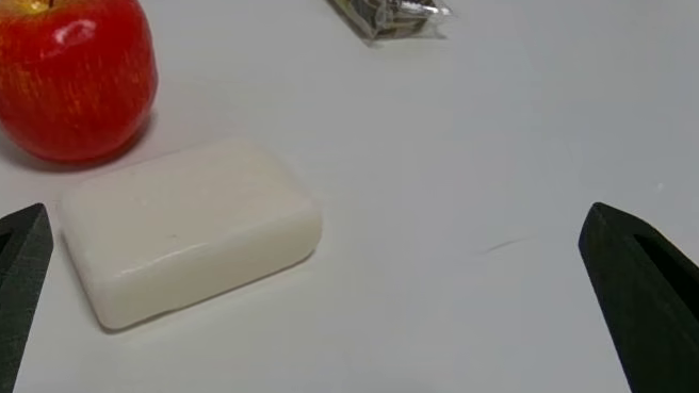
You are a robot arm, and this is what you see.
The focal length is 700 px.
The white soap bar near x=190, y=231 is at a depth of 0.252 m.
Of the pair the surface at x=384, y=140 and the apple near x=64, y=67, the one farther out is the surface at x=384, y=140.
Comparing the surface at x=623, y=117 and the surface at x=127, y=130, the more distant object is the surface at x=623, y=117.
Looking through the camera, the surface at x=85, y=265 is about 0.240 m away.
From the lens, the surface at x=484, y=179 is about 0.330 m away.
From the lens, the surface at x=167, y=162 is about 0.282 m away.
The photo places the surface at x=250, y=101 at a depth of 0.375 m.
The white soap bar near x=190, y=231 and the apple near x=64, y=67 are 0.093 m apart.
